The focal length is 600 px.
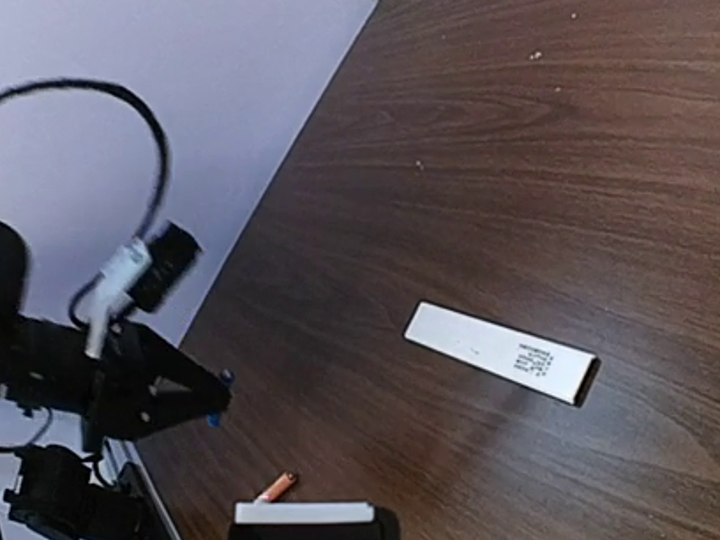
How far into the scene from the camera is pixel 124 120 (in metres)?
0.69

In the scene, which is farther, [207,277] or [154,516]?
[207,277]

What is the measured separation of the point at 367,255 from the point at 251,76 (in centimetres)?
38.3

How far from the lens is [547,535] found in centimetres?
27.6

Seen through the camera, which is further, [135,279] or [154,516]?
[154,516]

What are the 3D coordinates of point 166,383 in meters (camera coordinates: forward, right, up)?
(0.368, -0.124, -0.074)

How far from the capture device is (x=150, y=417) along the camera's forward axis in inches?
14.66

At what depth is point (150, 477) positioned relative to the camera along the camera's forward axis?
610 millimetres

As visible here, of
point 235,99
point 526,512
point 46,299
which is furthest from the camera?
point 235,99

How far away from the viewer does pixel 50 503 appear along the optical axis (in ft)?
1.55

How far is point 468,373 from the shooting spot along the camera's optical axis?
0.37 m

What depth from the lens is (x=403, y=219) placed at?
0.50m

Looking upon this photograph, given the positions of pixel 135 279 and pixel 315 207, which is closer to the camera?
pixel 135 279

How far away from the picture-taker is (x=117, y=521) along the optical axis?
0.53 m

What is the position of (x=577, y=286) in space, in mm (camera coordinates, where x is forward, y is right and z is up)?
(339, 129, -10)

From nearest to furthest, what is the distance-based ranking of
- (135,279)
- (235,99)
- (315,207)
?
(135,279) → (315,207) → (235,99)

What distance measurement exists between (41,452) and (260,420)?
0.22 meters

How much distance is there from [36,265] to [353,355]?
444 mm

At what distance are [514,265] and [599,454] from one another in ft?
0.47

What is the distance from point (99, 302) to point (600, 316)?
11.62 inches

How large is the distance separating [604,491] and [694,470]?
48 mm

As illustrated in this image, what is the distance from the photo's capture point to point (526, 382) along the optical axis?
33.2 centimetres

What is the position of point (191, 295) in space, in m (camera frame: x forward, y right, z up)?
(0.748, -0.216, -0.033)
